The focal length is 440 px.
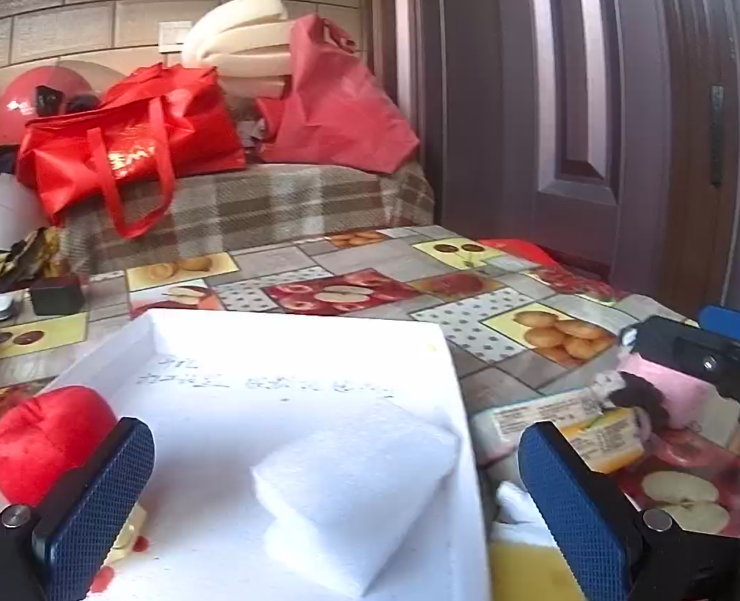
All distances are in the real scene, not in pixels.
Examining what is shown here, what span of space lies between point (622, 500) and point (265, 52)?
36.34 inches

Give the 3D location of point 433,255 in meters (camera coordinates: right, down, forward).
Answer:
(0.096, -0.068, 0.663)

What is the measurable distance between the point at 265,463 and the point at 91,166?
0.66 meters

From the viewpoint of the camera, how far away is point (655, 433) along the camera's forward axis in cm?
22.1

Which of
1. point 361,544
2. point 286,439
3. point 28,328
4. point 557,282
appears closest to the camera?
point 361,544

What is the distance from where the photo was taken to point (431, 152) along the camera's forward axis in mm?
954

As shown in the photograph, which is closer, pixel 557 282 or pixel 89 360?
pixel 89 360

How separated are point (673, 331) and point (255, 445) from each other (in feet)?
0.77

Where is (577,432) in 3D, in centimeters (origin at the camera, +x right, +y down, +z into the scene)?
(10.5, 6.5, 19.7)

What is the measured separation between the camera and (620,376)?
0.24 metres

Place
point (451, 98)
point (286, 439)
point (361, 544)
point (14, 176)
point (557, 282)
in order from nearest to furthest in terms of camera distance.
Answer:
point (361, 544) < point (286, 439) < point (557, 282) < point (14, 176) < point (451, 98)

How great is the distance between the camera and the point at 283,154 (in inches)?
33.01

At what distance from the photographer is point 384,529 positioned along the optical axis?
174mm

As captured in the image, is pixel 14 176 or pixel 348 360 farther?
pixel 14 176

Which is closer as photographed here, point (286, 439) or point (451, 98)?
point (286, 439)

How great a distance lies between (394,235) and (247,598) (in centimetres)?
65.5

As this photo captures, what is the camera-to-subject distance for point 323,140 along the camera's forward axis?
0.80 meters

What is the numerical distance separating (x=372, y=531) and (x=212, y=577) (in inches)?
2.99

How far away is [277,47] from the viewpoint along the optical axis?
777mm

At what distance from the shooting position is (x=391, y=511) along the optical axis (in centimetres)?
18.0

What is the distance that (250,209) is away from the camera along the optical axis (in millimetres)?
778

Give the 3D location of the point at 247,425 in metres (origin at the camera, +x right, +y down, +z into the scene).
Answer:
(-0.080, 0.082, 0.275)

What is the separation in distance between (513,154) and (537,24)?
32.4cm
